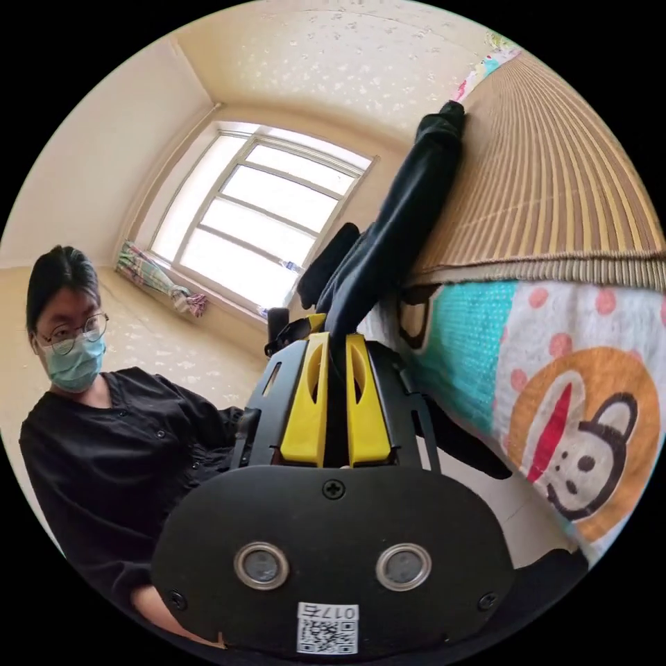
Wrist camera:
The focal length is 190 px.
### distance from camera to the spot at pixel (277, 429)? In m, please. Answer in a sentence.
From the viewpoint of this photo, the spot at pixel (277, 429) is 0.07 m away.

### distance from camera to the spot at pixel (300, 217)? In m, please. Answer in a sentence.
From the viewpoint of this photo, the spot at pixel (300, 217) is 1.69 m away.

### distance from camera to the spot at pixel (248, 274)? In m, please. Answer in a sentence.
From the viewpoint of this photo, the spot at pixel (248, 274) is 1.76 m away.

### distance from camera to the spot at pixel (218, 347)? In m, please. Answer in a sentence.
From the viewpoint of this photo, the spot at pixel (218, 347) is 1.50 m away.

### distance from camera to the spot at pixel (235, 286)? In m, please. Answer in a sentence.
From the viewpoint of this photo, the spot at pixel (235, 286) is 1.76 m away.

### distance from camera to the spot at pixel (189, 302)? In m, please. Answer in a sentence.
From the viewpoint of this photo, the spot at pixel (189, 302) is 1.46 m away.

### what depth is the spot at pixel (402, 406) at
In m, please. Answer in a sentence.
The camera depth at the spot at pixel (402, 406) is 0.07 m.

